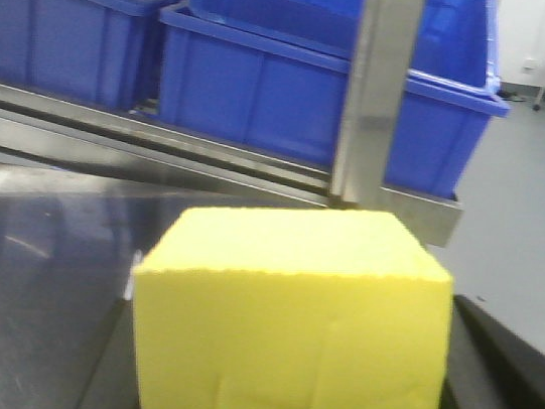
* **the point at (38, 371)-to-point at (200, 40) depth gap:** 290 millimetres
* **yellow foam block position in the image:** (289, 344)
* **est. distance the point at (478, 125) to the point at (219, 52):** 361 millimetres
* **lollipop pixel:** Not visible
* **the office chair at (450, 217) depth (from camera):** Not found
